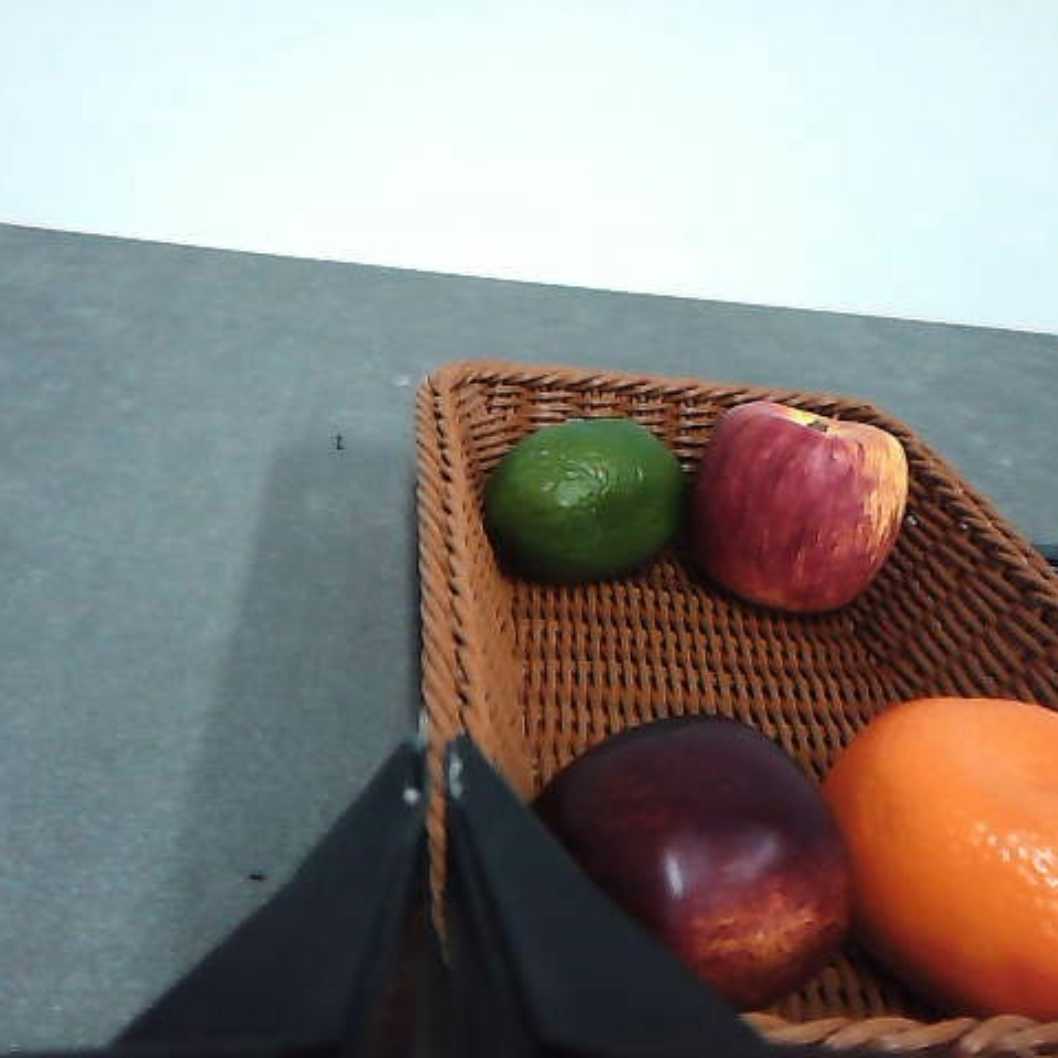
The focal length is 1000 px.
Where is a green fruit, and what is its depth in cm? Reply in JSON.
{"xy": [585, 497], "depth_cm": 33.9}
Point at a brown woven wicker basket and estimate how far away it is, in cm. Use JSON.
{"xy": [541, 671], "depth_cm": 32.4}
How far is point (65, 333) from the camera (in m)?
0.547
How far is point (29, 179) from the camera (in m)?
0.685
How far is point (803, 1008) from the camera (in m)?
0.227
